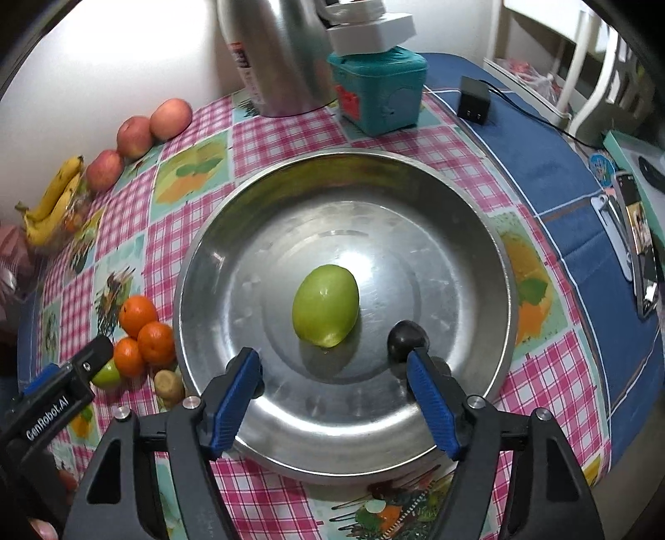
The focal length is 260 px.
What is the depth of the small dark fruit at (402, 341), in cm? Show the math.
Actual size ≈ 2.6 cm
Edges: (387, 349), (425, 330)
Size in pixels = sqrt((425 - 387)^2 + (349 - 330)^2) = 42 px
Depth = focal length * actual size / size in pixels = 260 * 2.6 / 42 = 16.1 cm
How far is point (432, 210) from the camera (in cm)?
17.9
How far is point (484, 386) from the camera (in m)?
0.121
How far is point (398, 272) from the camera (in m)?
0.182
